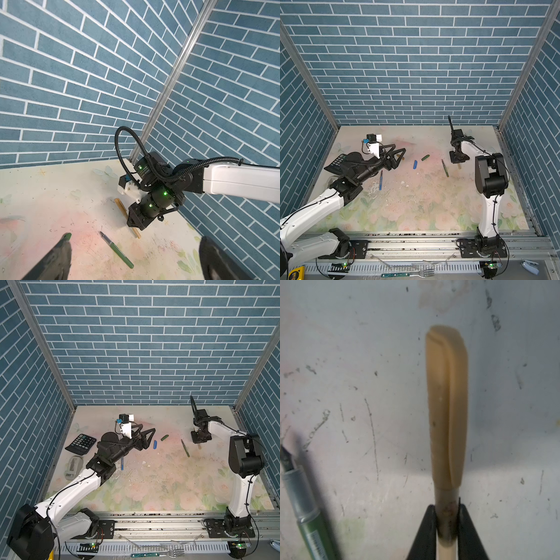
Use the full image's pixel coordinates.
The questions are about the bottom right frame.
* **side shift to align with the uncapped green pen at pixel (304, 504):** Left by 3.2 inches.
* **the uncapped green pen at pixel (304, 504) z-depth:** 3.9 inches.
